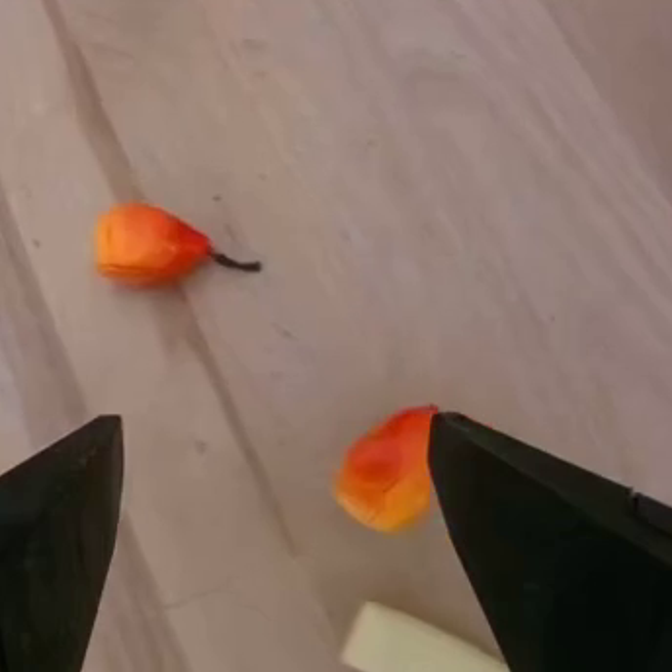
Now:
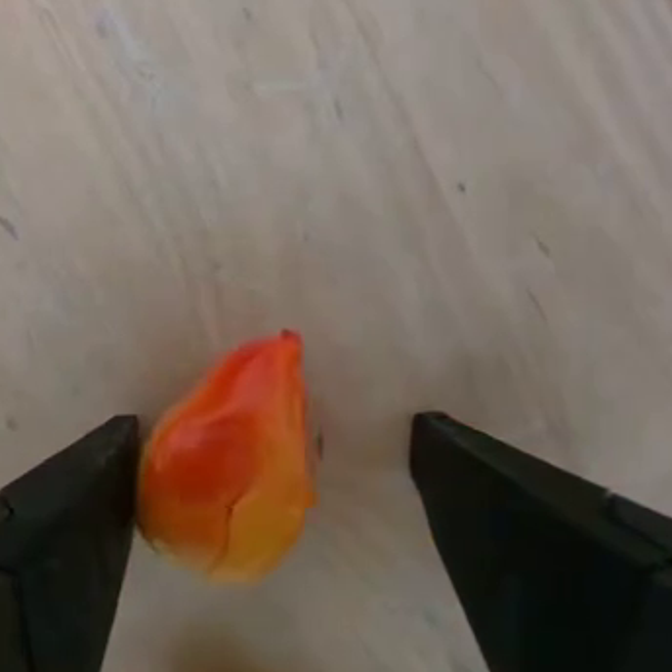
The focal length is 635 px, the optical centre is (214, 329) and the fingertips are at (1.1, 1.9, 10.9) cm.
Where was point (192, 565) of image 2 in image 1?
[363, 514]
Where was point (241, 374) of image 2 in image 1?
[403, 422]
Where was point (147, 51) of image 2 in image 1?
[369, 245]
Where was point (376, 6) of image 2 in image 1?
[499, 220]
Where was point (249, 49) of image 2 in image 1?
[427, 245]
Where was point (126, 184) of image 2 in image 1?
[354, 314]
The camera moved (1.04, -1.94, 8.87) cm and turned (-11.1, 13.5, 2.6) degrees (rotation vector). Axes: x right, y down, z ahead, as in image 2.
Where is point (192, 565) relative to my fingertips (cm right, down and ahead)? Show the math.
Same point in image 1: (363, 514)
Lens distortion: small
Without the rotation = (363, 514) rotated by (11.1, -13.5, -2.6) degrees = (213, 379)
Shift in y = 379 - 565 = -186 px
Pixels from centre = 379 - 329 = 50 px
Depth = (focal length × move down - pixels from centre × move ahead) / shift = (635 × (-1.94) - 50 × 8.87) / (-186) = (-1231.9 - 443.5) / (-186) = -1675.4 / (-186) = 9.0 cm
Right of the camera = (x - centre x) × depth / focal length = (192 - 214) × 9.0 / 635 = -0.3 cm
Down from the camera = (y - centre y) × depth / focal length = (565 - 329) × 9.0 / 635 = 3.3 cm
From the fingertips = (right, down, depth) - fingertips = (-0.3, 3.3, 9.0) - (1.1, 1.9, 10.9) = (-1.4, 1.4, -1.9) cm
Between the fingers? yes
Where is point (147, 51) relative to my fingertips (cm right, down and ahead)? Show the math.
Same point in image 1: (369, 245)
Lens distortion: small
Without the rotation = (369, 245) rotated by (11.1, -13.5, -2.6) degrees = (213, 115)
Shift in x = 213 - 147 = 66 px
Pixels from centre = 213 - 214 = -1 px
Depth = (focal length × move right - pixels from centre × move ahead) / shift = (635 × 1.04 - (-1) × 8.87) / 66 = (660.4 - (-8.87)) / 66 = 669.27 / 66 = 10.1 cm
Right of the camera = (x - centre x) × depth / focal length = (147 - 214) × 10.1 / 635 = -1.1 cm
Down from the camera = (y - centre y) × depth / focal length = (51 - 329) × 10.1 / 635 = -4.4 cm
From the fingertips = (right, down, depth) - fingertips = (-1.1, -4.4, 10.1) - (1.1, 1.9, 10.9) = (-2.2, -6.3, -0.8) cm
Between the fingers? no
